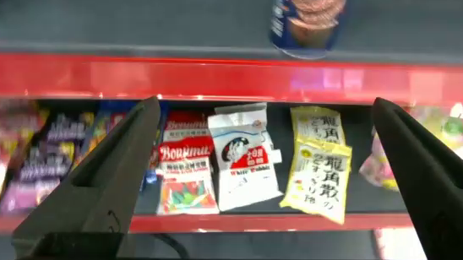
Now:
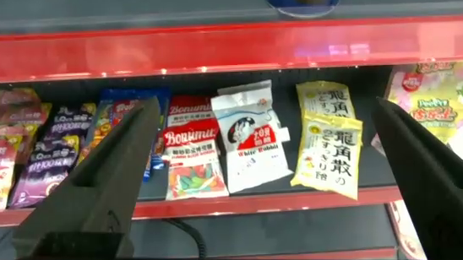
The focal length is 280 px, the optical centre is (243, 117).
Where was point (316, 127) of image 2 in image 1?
[307, 151]
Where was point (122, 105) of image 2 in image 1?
[119, 117]
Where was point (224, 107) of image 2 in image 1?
[220, 126]
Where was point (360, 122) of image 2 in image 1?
[349, 149]
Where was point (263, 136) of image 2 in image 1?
[256, 156]
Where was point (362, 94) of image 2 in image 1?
[352, 123]
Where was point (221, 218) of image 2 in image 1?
[210, 236]
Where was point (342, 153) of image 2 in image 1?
[331, 178]
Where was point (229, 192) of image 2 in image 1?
[219, 210]
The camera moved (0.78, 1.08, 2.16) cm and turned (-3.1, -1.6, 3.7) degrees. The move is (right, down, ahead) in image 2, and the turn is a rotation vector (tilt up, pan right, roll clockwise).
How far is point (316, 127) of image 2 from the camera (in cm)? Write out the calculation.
Same point in image 1: (307, 151)
Lens distortion: small
With the camera's turn undone = (307, 151) rotated by (3.1, 1.6, -3.7) degrees = (317, 131)
Shift in y = 131 - 127 = 4 px, too small to triangulate
Estimated depth ≈ 64.1 cm
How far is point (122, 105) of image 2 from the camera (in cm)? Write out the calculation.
Same point in image 1: (119, 117)
Lens distortion: small
With the camera's turn undone = (119, 117) rotated by (3.1, 1.6, -3.7) degrees = (128, 110)
Shift in x = 128 - 122 = 6 px, too small to triangulate
Estimated depth ≈ 66.6 cm
